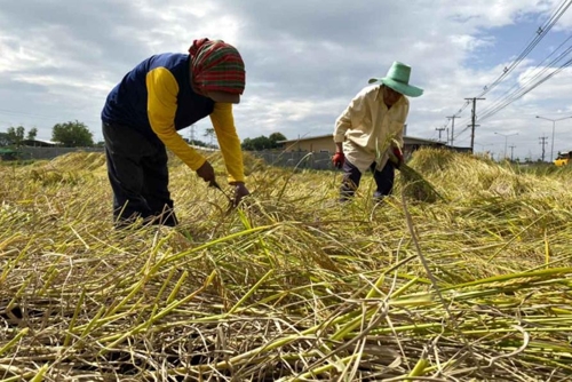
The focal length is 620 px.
How much depth separates the striped head wrap located at column 216, row 66 from the bundle of rice stalks located at column 418, row 185?
(a) 1.33 metres
(b) 0.65 metres
(c) 5.51 metres
(d) 2.70 metres

a

How far off is the dark trousers located at column 137, row 176 from whoever took this picture?
(a) 0.79 metres
(b) 1.61 metres
(c) 0.39 metres
(d) 3.27 metres

d

Range to the green bucket hat?
(a) 1.05 metres
(b) 2.51 metres
(c) 1.62 metres
(d) 3.88 metres

d

Range to the farmer bending over located at column 161, row 119?
(a) 2.90 metres
(b) 0.72 metres
(c) 1.82 metres
(d) 1.14 metres

a

Find the distance between the striped head wrap located at column 216, row 66 and the bundle of rice stalks located at column 418, row 185.
(a) 1.86 metres
(b) 1.14 metres

a

Compare the depth of point column 124, row 140 and point column 138, row 312; which is closer to the camera?
(a) point column 124, row 140
(b) point column 138, row 312

b

which of point column 243, row 267 and point column 138, row 98 does the camera see from farther away
(a) point column 243, row 267
(b) point column 138, row 98

b

How far apart, point to point, are the dark trousers located at column 137, row 176 and the green bucket hat located at column 399, row 80?
(a) 3.68 metres
(b) 1.73 metres

b

